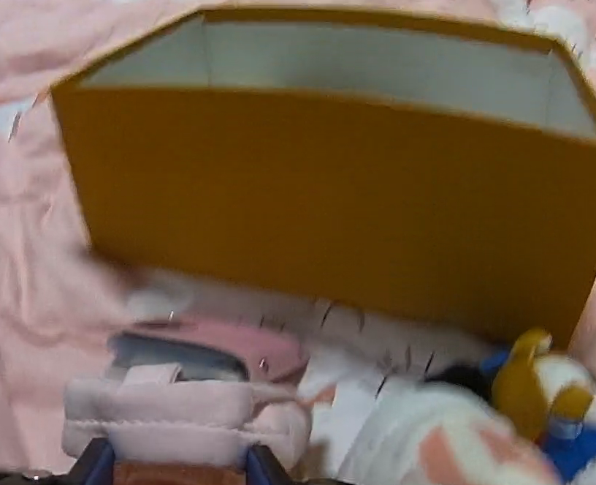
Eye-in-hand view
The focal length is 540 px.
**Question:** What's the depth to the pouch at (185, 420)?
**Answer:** 14 cm.

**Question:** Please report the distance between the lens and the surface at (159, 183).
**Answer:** 30 cm.

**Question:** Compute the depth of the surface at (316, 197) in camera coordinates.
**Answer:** 28 cm.

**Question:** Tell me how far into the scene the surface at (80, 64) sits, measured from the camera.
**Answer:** 56 cm.

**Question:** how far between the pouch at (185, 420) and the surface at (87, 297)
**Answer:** 20 cm.

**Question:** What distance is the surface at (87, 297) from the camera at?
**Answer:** 31 cm.

